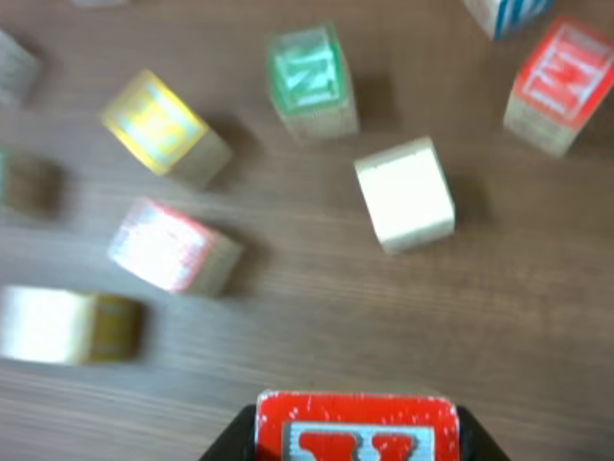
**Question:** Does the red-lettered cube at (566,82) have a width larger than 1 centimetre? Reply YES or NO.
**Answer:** YES

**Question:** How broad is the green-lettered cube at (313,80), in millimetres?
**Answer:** approximately 35 millimetres

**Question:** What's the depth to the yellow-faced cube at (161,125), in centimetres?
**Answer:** approximately 21.6 centimetres

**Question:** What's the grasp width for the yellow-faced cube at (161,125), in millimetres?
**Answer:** approximately 31 millimetres

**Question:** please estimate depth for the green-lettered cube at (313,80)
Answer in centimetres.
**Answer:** approximately 20.8 centimetres

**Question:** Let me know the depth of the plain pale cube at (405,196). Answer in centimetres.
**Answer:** approximately 19.4 centimetres

